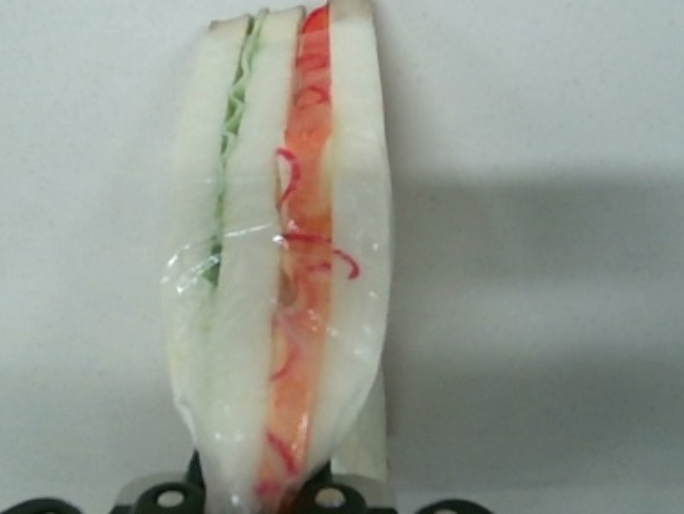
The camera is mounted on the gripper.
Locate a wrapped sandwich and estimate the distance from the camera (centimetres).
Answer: (278, 253), 14.9 cm
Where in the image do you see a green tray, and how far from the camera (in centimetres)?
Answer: Green tray not visible
